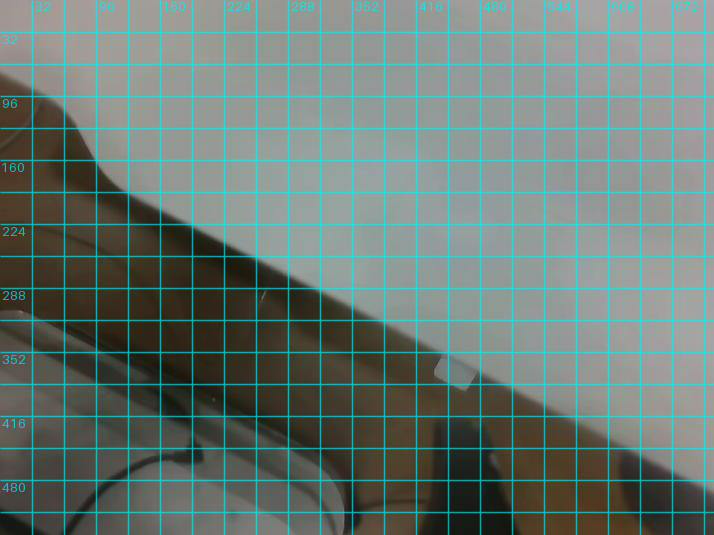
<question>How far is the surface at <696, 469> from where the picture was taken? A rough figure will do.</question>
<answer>Roughly 35 cm.</answer>
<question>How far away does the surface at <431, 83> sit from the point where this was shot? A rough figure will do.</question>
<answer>About 36 cm.</answer>
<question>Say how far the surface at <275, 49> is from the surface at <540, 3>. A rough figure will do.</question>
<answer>I get 13 cm.</answer>
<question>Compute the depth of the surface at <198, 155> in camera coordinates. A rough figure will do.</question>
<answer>Approximately 36 cm.</answer>
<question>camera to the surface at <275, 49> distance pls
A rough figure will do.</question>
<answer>Maybe 37 cm.</answer>
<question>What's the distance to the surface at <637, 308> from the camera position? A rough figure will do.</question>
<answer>The camera is 35 cm from the surface at <637, 308>.</answer>
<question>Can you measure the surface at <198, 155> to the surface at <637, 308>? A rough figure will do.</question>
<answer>Straight line: 22 cm.</answer>
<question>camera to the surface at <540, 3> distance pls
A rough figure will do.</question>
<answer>Looks like 37 cm.</answer>
